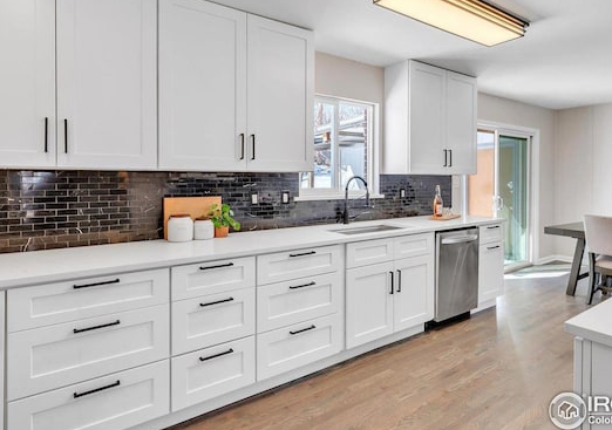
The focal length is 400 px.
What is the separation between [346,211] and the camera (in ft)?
11.2

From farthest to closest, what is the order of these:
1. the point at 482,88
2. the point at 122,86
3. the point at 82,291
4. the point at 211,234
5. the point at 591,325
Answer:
1. the point at 482,88
2. the point at 211,234
3. the point at 122,86
4. the point at 82,291
5. the point at 591,325

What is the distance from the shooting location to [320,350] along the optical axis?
260cm

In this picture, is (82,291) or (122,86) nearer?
(82,291)

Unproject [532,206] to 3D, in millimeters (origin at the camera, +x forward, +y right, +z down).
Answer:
(5678, 3269, -121)

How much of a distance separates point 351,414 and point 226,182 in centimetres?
168

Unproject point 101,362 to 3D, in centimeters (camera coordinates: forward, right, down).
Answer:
(184, -91, 66)

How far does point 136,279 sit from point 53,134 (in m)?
0.81

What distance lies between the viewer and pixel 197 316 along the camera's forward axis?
2.10m

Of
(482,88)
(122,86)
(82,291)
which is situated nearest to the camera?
(82,291)

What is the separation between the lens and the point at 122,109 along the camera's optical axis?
213 centimetres

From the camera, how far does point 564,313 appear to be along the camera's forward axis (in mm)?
3690

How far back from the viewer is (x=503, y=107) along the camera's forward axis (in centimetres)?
508

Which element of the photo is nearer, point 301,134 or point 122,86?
point 122,86

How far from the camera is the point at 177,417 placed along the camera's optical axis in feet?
6.92

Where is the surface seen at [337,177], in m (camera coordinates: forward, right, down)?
(3.56, 0.28, -0.34)

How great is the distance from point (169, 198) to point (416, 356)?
2.03 m

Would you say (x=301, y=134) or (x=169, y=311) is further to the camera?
(x=301, y=134)

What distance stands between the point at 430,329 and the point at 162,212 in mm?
2315

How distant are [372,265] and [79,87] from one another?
2.05 metres

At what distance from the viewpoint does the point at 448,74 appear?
12.3 ft

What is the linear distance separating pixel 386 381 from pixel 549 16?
258 centimetres

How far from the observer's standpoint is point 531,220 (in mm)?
5685
